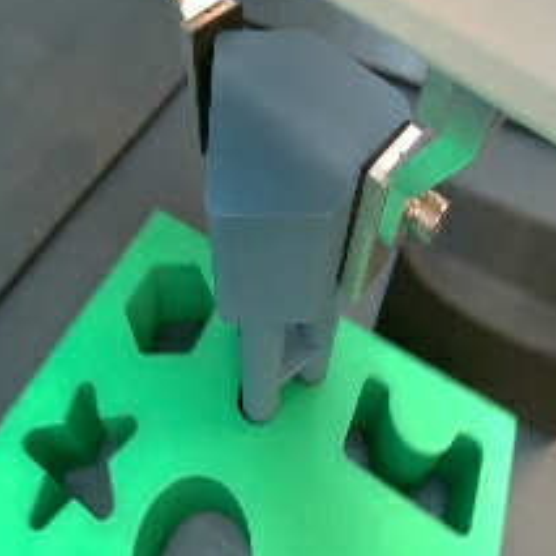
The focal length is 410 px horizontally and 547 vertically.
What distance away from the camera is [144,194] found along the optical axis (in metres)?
0.340

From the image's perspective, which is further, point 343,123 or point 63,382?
point 63,382

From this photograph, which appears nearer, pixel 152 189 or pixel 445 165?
pixel 445 165

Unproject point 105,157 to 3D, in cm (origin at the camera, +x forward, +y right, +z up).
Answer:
(35.6, -15.4, 8.1)

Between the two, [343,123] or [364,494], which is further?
[364,494]

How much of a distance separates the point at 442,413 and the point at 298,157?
0.142 metres

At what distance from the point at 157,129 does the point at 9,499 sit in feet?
0.887

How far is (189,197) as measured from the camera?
1.116 feet

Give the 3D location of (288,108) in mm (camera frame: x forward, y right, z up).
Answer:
(130, 3, 40)

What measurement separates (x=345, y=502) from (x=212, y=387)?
77mm

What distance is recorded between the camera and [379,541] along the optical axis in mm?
182

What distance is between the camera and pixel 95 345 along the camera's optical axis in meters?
0.218

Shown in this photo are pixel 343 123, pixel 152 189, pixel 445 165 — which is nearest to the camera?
pixel 445 165

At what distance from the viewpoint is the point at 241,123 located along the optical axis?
126 mm

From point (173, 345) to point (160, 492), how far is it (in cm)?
9.9

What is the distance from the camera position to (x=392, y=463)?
22.3 centimetres

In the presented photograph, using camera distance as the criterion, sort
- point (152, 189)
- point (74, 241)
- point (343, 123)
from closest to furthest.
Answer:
point (343, 123) < point (74, 241) < point (152, 189)

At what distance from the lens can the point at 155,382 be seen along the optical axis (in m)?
0.210

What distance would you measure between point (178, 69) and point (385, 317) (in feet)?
0.989

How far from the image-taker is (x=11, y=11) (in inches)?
11.80

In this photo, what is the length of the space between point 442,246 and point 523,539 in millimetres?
151

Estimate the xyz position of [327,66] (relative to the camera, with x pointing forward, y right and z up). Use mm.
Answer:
(141, 17, 55)

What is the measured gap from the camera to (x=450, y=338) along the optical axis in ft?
0.807
